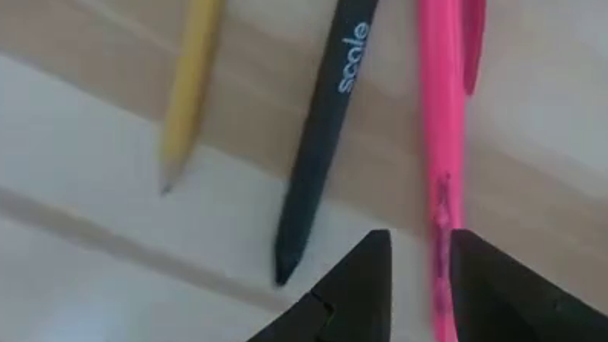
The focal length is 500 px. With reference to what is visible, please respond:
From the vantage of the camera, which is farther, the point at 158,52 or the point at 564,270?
the point at 564,270

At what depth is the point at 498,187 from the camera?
146 millimetres

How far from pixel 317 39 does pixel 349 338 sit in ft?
0.292

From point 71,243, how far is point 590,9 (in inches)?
6.33

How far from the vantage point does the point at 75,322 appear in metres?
0.163

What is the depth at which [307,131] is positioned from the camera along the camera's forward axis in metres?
0.138

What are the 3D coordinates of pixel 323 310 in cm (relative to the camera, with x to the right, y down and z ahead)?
(0.3, 1.9, 6.9)

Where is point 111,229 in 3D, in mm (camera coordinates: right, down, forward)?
(-54, 17, 151)

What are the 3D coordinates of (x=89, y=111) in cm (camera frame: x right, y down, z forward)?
(-5.5, -1.6, 13.9)

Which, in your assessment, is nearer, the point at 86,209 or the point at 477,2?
the point at 477,2

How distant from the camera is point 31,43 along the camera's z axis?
0.133 metres

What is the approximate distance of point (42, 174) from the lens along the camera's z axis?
0.145 metres

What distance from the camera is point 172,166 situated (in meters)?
0.144

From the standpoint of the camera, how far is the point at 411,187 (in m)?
0.146

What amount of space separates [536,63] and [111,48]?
0.114 metres

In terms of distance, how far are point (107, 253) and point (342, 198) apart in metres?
0.070

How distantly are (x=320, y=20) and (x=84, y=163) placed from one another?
0.075m

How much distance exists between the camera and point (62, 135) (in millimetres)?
141

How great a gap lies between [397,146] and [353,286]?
0.235ft

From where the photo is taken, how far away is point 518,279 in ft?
0.250
